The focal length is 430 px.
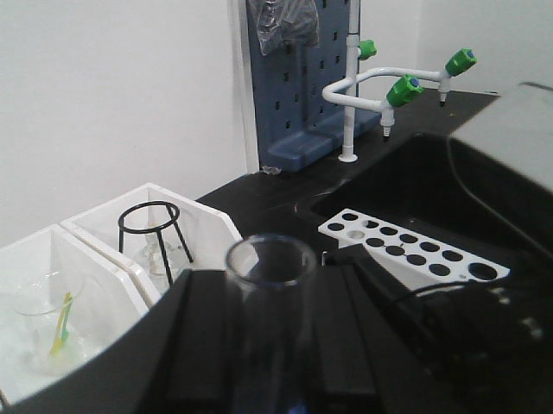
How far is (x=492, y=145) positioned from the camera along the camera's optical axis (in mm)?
217

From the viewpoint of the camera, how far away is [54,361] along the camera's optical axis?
51.4 centimetres

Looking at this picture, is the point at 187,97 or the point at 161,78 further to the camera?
the point at 187,97

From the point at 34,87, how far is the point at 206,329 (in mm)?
623

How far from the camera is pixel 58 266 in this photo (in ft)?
1.96

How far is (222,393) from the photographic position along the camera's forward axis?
2.99 inches

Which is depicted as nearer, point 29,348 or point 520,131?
point 520,131

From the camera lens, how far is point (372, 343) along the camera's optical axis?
88 millimetres

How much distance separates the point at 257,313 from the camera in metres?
0.09

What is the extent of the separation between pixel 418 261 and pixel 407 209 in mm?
595

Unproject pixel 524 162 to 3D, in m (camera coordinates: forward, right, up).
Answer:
(0.204, 0.120, 0.013)

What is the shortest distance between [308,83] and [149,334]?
98.5 cm

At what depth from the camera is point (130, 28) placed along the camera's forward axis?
68.2 centimetres

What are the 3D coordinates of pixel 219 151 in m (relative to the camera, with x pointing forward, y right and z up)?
(0.902, -0.111, 0.083)

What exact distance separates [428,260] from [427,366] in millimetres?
300

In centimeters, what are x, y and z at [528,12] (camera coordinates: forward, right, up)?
(123.4, 73.6, 51.3)

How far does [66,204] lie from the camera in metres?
0.68

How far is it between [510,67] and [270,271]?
1492mm

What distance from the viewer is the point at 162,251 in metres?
0.56

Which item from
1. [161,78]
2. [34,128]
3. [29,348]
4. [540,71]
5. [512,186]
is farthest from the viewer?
[540,71]

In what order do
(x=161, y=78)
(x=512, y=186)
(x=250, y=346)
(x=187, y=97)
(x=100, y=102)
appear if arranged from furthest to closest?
(x=187, y=97) > (x=161, y=78) > (x=100, y=102) > (x=512, y=186) > (x=250, y=346)

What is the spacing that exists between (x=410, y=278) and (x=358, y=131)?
0.64 m

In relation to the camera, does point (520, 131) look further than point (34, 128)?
No
